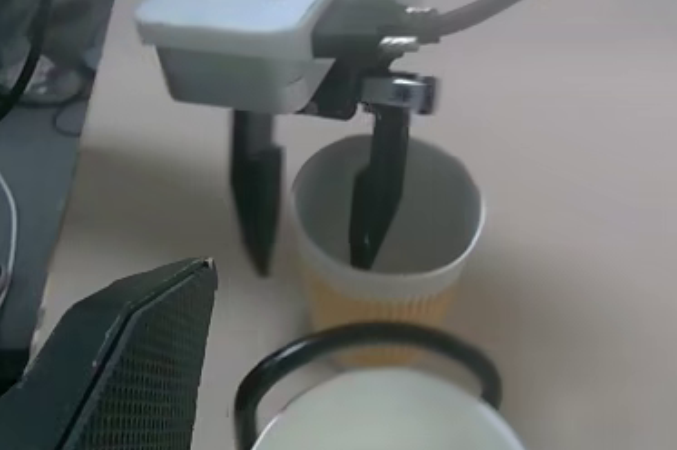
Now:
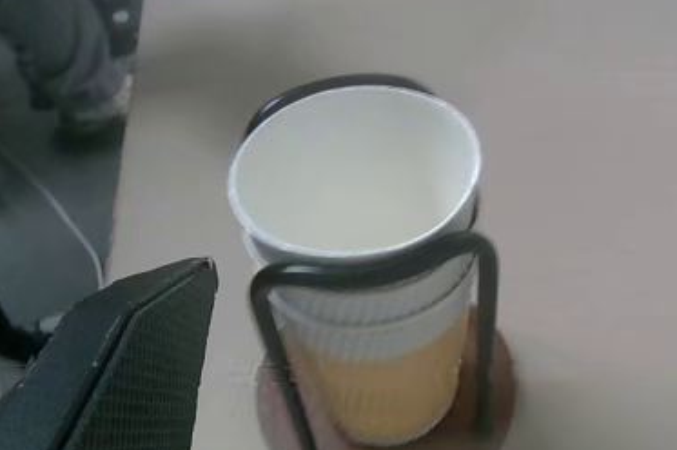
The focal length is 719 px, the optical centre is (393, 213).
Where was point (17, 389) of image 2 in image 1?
on the gripper
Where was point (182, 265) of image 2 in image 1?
on the gripper
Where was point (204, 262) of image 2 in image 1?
on the gripper
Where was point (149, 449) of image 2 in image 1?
on the gripper
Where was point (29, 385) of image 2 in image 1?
on the gripper
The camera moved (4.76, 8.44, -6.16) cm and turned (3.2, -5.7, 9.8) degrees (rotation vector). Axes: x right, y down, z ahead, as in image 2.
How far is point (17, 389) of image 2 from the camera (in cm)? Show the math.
Same point in image 1: it moves with the camera, so can't triangulate
Depth ≈ 6.6 cm
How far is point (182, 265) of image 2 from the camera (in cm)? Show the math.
Same point in image 1: it moves with the camera, so can't triangulate
Depth ≈ 9.3 cm
